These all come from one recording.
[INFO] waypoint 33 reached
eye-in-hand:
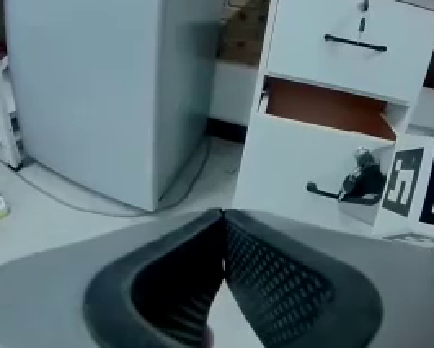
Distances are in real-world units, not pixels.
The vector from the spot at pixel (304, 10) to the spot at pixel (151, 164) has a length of 47.5 centimeters.
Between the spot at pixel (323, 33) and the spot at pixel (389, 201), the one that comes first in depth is the spot at pixel (389, 201).
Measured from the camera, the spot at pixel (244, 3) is 82.2 centimeters away.
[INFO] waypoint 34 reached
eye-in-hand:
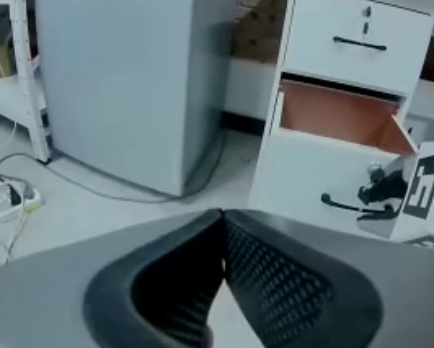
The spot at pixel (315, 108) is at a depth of 56.9 centimeters.
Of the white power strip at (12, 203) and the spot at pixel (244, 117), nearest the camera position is the white power strip at (12, 203).
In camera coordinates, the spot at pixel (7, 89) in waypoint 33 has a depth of 61.6 centimeters.
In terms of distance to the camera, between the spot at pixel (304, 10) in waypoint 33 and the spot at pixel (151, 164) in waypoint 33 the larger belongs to the spot at pixel (151, 164) in waypoint 33.
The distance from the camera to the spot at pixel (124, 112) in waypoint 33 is 52.5 centimeters.
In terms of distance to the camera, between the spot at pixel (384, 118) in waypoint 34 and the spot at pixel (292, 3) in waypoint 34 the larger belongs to the spot at pixel (384, 118) in waypoint 34.
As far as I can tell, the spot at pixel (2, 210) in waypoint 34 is 62.4 centimeters from the camera.
